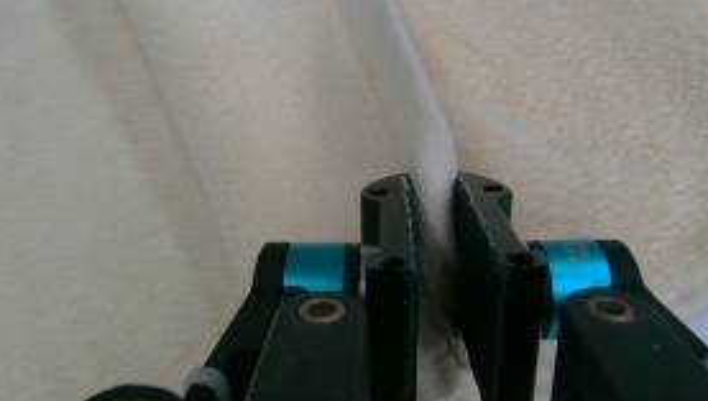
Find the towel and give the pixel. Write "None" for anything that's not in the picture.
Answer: (x=24, y=126)
